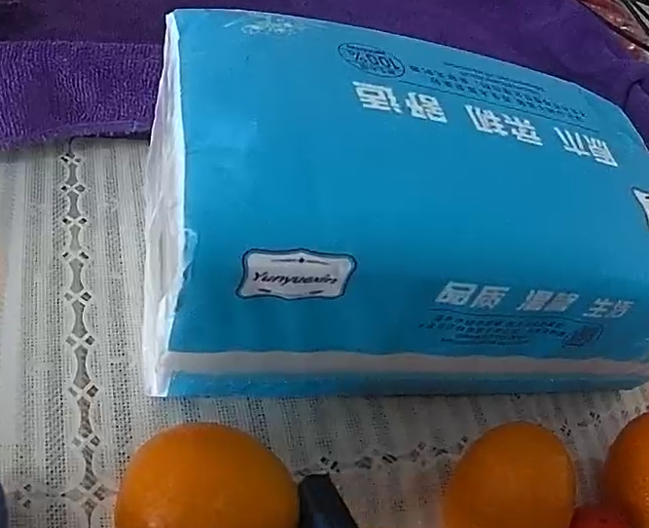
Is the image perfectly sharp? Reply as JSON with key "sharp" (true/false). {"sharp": false}
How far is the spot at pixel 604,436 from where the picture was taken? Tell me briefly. Estimated at 17.0cm.
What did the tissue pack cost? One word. Unknown
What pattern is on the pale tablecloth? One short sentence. It has a lace-like openwork pattern with chains of diamond-like shapes.
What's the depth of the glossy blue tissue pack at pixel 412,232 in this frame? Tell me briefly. Its depth is about 10.8cm.
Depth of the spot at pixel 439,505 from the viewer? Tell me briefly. Close to 13.8cm.
